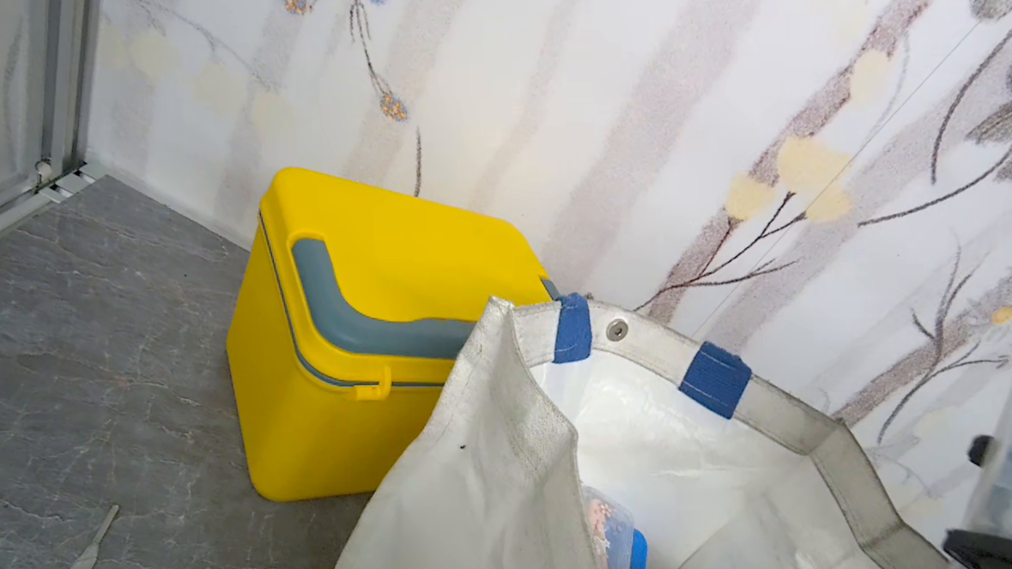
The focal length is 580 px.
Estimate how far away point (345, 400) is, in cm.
31.2
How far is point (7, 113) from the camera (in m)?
0.45
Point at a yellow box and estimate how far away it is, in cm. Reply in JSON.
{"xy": [372, 277], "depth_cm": 33.3}
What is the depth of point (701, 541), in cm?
43.4
